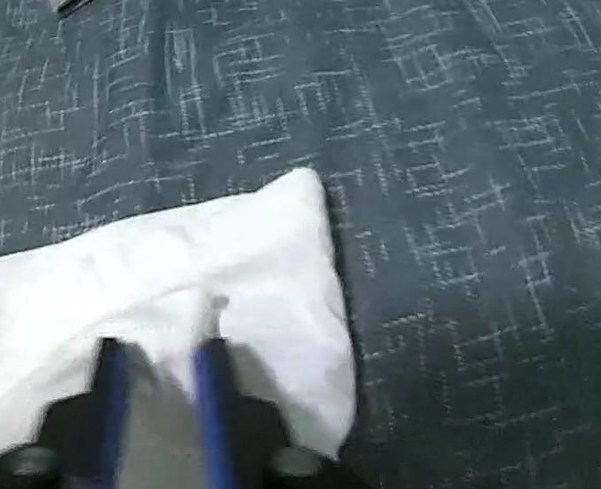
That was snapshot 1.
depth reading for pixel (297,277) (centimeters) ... 13.6
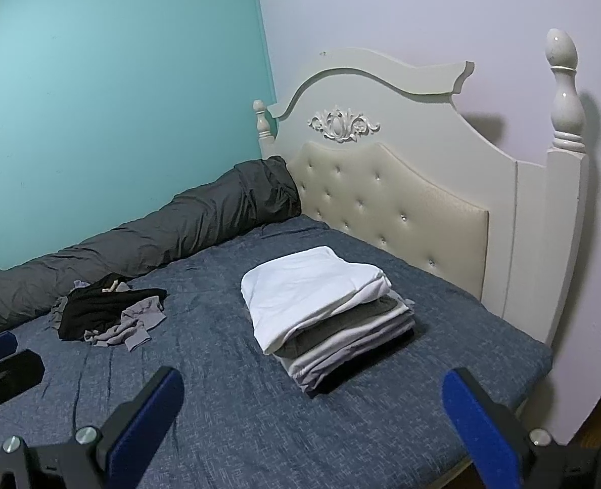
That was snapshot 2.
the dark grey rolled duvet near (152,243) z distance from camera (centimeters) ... 119.6
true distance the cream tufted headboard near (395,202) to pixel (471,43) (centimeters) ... 46.7
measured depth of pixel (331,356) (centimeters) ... 51.7
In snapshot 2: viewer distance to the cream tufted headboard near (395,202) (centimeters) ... 80.9
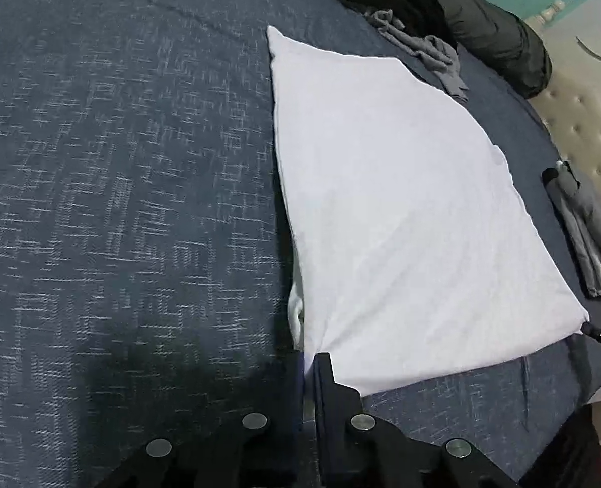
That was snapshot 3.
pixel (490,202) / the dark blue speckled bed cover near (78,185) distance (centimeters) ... 44.4
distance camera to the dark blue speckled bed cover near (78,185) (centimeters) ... 14.0
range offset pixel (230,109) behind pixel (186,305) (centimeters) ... 6.6
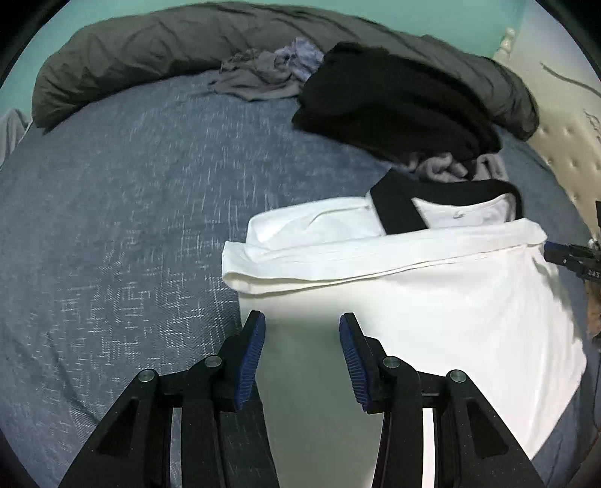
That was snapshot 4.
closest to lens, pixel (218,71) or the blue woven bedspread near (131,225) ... blue woven bedspread near (131,225)
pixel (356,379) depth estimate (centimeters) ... 8.0
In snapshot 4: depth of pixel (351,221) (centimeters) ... 17.4
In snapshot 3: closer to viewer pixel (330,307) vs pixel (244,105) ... pixel (330,307)
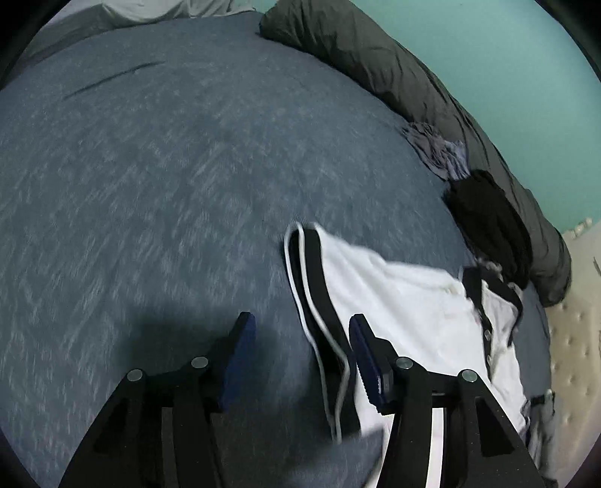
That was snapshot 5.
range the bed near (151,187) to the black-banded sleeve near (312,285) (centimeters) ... 13.5
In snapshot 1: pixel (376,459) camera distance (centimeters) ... 12.5
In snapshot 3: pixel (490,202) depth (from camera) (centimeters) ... 36.5
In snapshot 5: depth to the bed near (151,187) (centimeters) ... 13.5
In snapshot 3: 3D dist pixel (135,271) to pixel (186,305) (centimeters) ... 3.2
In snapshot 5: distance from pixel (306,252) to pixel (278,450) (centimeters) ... 13.4
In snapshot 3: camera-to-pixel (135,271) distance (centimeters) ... 14.1
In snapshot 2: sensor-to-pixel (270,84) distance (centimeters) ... 145.2
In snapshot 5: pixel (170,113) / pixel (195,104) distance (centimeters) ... 3.6
